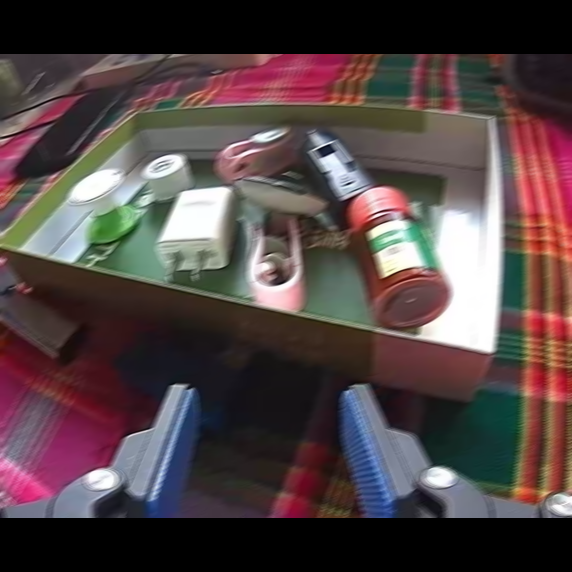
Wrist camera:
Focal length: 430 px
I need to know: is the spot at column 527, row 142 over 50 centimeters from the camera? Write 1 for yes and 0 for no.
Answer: 0
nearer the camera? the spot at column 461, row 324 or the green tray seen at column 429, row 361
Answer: The green tray seen at column 429, row 361.
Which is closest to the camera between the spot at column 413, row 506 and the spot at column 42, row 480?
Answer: The spot at column 413, row 506.
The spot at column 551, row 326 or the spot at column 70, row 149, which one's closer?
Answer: The spot at column 551, row 326.
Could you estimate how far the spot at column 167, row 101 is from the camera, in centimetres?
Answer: Approx. 37 centimeters.
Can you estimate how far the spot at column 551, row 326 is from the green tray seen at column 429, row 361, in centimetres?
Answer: Approx. 7 centimeters.
